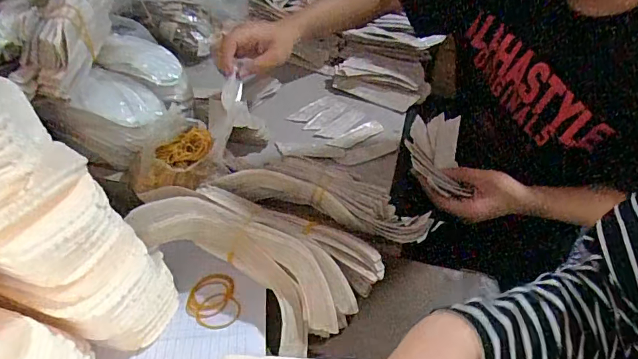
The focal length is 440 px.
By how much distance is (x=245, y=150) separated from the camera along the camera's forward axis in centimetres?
61.3

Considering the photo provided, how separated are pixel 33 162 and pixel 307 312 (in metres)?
0.251

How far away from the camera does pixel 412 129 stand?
64.7 centimetres

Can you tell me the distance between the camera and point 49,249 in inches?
11.00

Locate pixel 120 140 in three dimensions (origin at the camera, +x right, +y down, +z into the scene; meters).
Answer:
(-0.244, -0.048, 0.551)

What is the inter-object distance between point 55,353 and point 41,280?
5.0 centimetres

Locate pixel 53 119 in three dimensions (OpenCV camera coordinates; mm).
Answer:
(-317, -71, 536)

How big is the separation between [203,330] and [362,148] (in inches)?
13.01

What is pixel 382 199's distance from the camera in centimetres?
49.9

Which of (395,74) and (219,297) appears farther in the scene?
(395,74)

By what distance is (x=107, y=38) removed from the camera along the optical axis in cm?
60.4

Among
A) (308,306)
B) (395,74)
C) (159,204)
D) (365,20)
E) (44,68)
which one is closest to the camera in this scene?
(308,306)

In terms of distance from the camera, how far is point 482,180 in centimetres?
58.3

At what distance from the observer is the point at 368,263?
17.00 inches

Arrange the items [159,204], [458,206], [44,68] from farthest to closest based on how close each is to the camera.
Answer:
[458,206]
[44,68]
[159,204]

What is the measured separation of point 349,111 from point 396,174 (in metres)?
0.164

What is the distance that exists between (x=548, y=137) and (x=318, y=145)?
0.344m

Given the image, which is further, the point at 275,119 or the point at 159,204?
the point at 275,119

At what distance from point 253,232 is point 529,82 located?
18.90 inches

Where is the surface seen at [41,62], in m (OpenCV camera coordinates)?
(-0.310, -0.132, 0.504)

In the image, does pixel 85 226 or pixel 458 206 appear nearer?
pixel 85 226

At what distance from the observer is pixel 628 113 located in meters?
0.601

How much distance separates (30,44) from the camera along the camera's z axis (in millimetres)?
500
